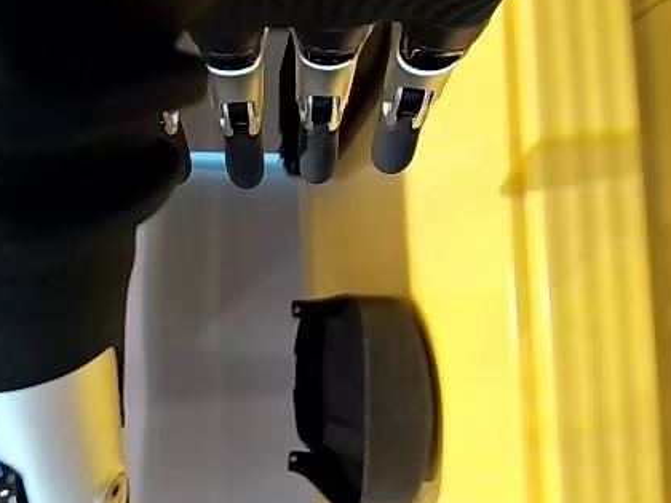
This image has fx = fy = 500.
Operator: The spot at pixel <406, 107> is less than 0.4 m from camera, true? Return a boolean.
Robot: true
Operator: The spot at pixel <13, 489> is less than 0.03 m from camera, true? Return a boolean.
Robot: false
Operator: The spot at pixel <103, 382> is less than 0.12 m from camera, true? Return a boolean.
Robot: true
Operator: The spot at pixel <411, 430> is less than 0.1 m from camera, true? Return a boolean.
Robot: false
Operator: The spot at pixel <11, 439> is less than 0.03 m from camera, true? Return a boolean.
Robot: false
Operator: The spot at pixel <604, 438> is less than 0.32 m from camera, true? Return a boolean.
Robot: true
